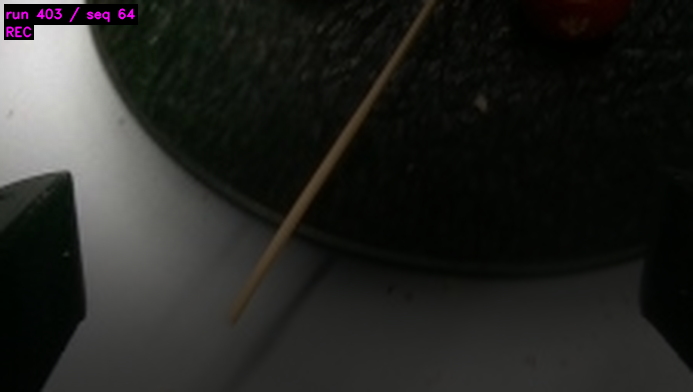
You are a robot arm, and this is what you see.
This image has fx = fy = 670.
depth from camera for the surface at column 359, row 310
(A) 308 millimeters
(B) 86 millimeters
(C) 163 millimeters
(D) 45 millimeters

C

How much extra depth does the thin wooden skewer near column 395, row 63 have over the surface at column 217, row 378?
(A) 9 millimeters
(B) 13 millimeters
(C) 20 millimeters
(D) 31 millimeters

D

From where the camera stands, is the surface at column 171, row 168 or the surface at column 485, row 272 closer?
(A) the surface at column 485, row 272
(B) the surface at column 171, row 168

A

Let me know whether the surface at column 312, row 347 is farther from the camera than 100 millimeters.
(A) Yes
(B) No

A

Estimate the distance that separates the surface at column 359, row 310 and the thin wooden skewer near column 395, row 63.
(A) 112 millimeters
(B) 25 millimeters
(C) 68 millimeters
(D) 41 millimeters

C

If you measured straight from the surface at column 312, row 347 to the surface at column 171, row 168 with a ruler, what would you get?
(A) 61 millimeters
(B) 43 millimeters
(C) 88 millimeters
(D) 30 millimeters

A

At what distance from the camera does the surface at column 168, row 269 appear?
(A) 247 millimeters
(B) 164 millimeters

B

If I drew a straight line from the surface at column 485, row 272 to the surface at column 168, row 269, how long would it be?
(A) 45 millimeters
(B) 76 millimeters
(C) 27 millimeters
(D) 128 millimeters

B

